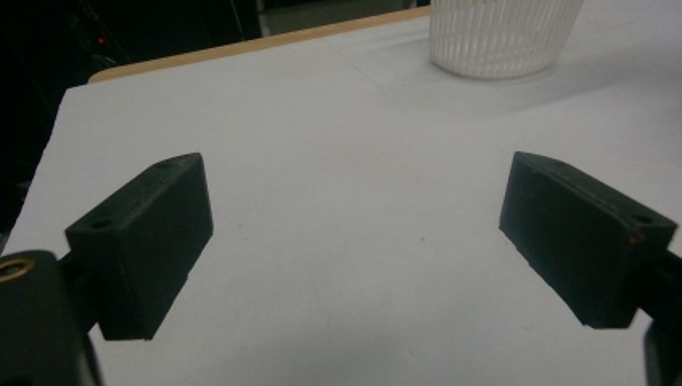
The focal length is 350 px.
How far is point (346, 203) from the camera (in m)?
0.211
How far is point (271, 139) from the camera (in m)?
0.267
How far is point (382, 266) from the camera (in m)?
0.177
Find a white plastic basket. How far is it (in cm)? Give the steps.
Position in the image: (497, 37)
Edges: (430, 39), (565, 39)
Size in the image = 565 - 430 = 135 px
True size: about 11.7 cm
Distance = focal length * true size / size in the image = 350 * 11.7 / 135 = 30.3 cm
